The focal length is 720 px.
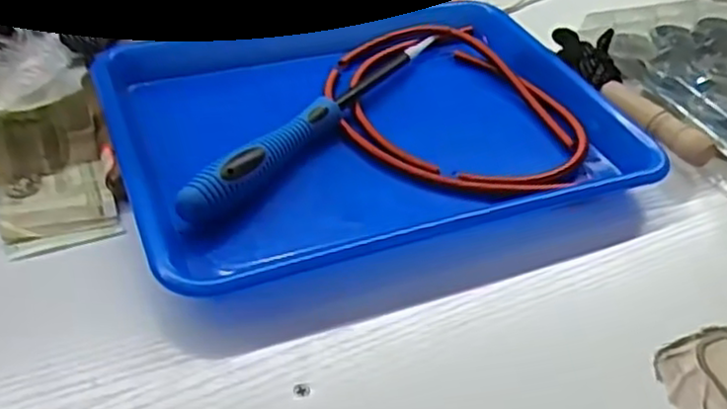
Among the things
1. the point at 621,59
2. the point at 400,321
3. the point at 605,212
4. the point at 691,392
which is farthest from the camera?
the point at 621,59

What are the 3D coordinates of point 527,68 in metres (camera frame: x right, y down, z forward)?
(0.129, -0.106, 0.565)

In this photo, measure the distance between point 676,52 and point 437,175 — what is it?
26.6 cm

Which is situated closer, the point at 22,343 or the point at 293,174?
the point at 293,174

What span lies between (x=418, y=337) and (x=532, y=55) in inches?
11.30

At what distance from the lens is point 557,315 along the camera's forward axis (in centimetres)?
40.4

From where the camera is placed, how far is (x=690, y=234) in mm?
454

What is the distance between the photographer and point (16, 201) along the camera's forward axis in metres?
0.441

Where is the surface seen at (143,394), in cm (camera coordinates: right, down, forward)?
(-10.5, 9.1, 34.6)

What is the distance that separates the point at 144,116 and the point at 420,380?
286 mm

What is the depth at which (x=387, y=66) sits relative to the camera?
0.561m

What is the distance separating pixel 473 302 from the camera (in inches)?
15.89

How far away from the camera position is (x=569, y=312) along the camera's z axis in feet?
1.330

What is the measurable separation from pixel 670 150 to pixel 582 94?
74 mm

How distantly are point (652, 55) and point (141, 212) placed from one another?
0.427 metres

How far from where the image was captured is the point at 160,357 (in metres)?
0.361

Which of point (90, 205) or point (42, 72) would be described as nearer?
point (90, 205)

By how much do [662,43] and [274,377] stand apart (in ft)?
1.459

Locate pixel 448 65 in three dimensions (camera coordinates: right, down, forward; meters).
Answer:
(0.068, -0.110, 0.575)

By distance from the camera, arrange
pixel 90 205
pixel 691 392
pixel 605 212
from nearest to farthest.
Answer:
pixel 691 392, pixel 90 205, pixel 605 212

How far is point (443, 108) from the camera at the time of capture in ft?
1.779

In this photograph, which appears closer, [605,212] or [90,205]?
[90,205]

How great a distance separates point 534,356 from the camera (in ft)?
1.295
